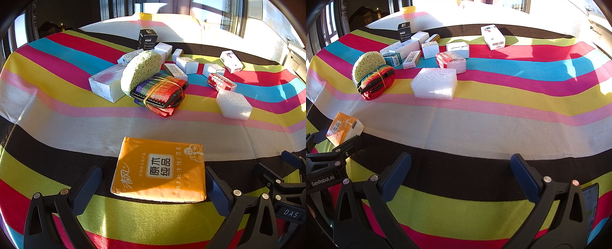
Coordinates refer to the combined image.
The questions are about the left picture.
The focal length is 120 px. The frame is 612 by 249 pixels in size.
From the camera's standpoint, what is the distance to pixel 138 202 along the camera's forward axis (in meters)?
0.09

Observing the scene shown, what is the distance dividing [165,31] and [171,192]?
15.46 inches

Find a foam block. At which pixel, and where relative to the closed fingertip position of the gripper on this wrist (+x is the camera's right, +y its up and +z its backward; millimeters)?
(234, 105), offset (123, 75, -9)

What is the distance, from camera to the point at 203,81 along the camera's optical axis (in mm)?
231

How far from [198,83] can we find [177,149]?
19.0 cm

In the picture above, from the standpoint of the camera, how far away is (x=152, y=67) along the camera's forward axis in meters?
0.15

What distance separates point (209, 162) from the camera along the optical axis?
118mm

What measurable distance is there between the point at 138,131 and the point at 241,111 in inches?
6.31

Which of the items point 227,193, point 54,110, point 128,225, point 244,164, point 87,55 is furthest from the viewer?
point 87,55

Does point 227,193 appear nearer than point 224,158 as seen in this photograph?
Yes

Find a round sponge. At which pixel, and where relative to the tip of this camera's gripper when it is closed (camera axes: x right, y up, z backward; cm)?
[141,70], offset (-1.2, 11.3, -0.6)

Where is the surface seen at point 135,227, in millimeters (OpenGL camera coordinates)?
(-14, -84, -79)

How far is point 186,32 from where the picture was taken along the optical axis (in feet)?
0.83

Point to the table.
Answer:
(57,122)

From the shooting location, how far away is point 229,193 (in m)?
0.06

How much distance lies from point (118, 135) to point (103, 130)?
0.075 feet

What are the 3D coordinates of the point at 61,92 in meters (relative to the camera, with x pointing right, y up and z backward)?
(-0.166, 0.072, -0.161)

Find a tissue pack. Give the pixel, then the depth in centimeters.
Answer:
[159,170], 8.9 centimeters

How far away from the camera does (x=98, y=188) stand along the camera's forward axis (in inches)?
3.97

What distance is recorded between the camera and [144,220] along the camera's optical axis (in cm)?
8.3

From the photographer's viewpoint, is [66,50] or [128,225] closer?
[128,225]
